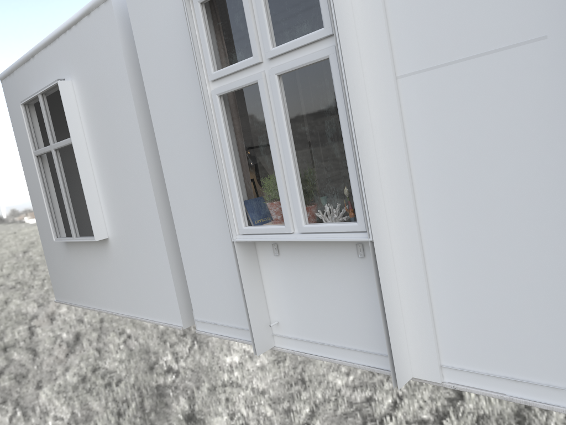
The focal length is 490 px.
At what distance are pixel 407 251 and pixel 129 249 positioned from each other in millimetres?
2913

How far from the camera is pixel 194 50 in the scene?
303 cm

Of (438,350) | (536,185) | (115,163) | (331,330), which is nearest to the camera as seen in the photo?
(536,185)

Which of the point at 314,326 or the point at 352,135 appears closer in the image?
the point at 352,135

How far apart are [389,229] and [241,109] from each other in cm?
114

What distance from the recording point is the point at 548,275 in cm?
205

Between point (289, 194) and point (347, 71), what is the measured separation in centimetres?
80

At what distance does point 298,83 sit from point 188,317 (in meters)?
2.44

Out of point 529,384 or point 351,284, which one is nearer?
point 529,384

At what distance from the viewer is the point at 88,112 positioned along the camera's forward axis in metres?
4.50

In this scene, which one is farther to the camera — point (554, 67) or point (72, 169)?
point (72, 169)

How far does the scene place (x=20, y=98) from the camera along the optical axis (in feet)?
18.2

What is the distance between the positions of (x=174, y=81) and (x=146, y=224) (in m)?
1.33

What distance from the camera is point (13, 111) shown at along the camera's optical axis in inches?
227

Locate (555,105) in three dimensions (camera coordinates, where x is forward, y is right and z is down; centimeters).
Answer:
(190, 105, -41)

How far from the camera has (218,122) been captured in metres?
3.08

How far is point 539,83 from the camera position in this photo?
1918 millimetres

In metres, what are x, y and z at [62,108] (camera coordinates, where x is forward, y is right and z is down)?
(6.32, -2.85, -1.32)

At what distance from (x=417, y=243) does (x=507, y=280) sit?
1.43 feet

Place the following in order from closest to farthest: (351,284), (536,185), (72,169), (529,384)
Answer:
1. (536,185)
2. (529,384)
3. (351,284)
4. (72,169)

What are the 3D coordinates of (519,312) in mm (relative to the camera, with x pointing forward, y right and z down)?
(2166, 1047, 448)

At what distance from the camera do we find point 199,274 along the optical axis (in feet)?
12.6

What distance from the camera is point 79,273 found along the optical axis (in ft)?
17.9
